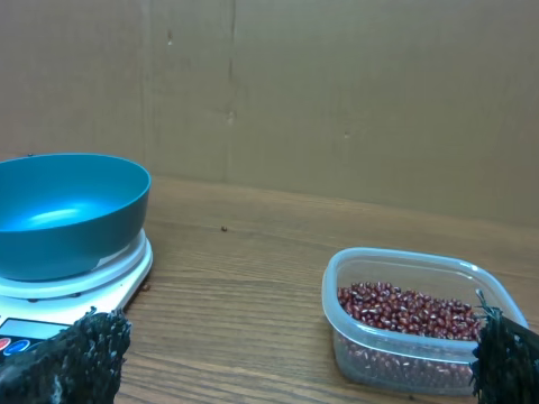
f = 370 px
Please say distance from gripper finger tip until the blue bowl at [47, 211]. No need to be exact. Tell me briefly. Answer: About 41 centimetres straight-line.
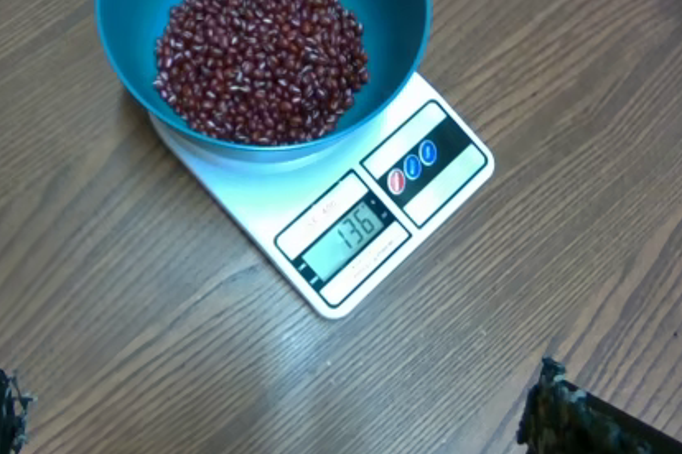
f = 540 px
Please say distance from gripper finger tip until the white scale at [338, 209]. No need to be exact. Tell me briefly. Answer: About 23 centimetres straight-line.
